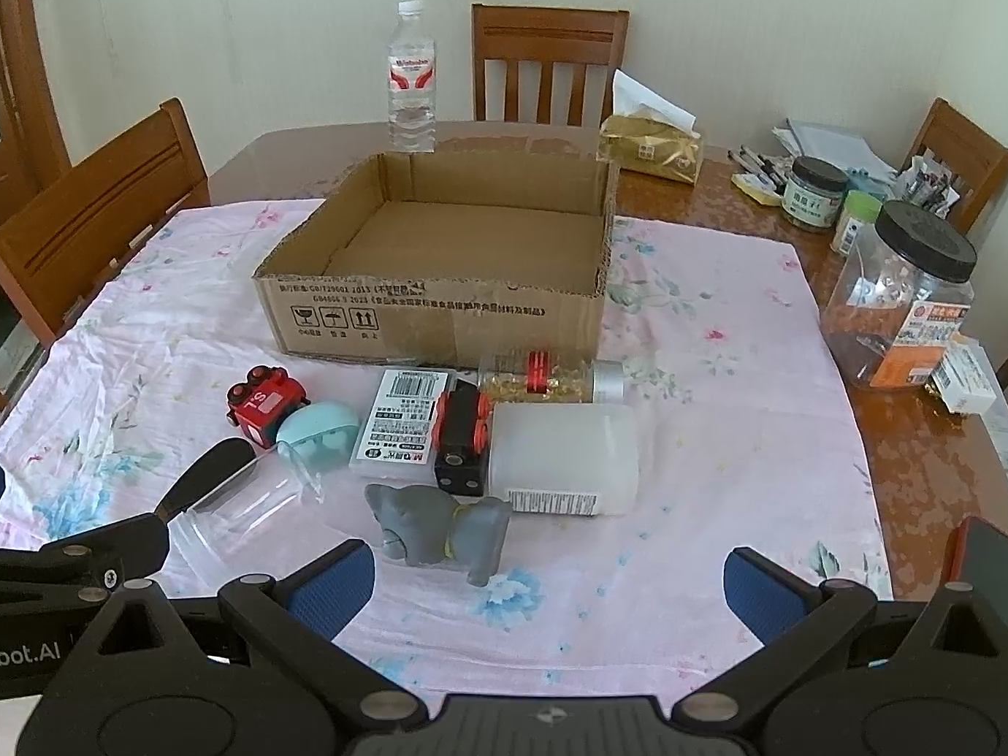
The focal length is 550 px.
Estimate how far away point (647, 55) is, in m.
1.16
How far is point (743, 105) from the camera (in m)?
1.23
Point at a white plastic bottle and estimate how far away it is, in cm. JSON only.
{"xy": [413, 51], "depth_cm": 52.9}
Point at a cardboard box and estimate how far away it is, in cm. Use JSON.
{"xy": [441, 258], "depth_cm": 46.8}
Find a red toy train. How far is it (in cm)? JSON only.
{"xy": [270, 394], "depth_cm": 33.4}
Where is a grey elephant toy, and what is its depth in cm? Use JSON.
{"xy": [424, 522], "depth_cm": 26.4}
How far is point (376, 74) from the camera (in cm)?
120.9
